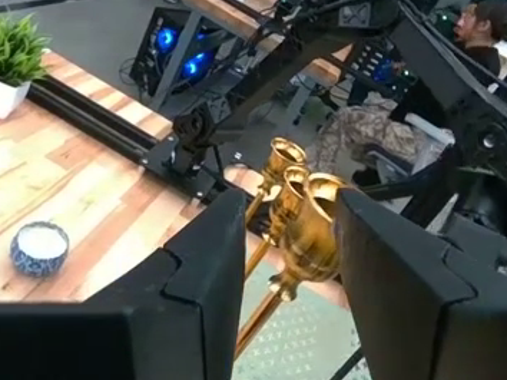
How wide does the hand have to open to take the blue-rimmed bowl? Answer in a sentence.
The true width of the blue-rimmed bowl is 0.064 m.
